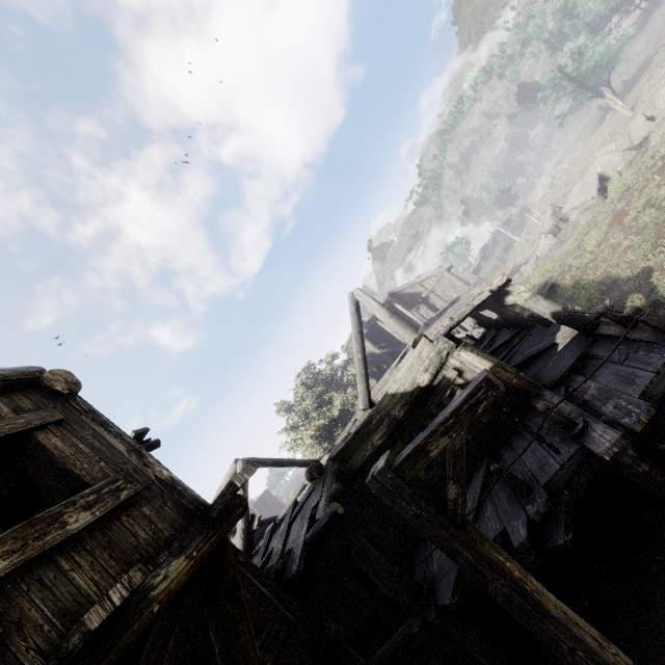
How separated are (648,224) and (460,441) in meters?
14.8

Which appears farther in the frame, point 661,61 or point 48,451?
point 661,61

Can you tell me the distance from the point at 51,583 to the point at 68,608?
235 mm

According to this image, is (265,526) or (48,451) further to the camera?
(265,526)

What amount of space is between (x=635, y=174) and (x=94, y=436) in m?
22.0

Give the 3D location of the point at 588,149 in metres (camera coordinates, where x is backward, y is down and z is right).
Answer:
(-43.94, -24.23, 33.85)

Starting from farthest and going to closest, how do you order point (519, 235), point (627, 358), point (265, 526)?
point (519, 235), point (265, 526), point (627, 358)

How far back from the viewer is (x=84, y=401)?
4258mm

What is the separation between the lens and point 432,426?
2965mm

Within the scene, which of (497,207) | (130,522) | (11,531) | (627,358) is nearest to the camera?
(11,531)

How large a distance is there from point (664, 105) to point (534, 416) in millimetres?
24681

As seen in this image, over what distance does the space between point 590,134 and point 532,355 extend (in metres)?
58.4

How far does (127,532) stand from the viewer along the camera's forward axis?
3195 millimetres

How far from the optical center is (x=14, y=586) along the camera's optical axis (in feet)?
7.93

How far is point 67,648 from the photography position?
2.18m

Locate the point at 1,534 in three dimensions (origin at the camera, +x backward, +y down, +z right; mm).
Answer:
(-2551, 1550, -2539)

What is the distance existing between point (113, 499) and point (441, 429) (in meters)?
3.23

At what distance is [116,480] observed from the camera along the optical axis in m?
3.48

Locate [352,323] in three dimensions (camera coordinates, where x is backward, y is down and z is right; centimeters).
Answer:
(-1312, -35, 80)

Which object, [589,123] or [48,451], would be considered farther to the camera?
[589,123]

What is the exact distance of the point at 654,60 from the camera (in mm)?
39031

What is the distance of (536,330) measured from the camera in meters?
11.7

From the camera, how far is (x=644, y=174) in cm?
1404
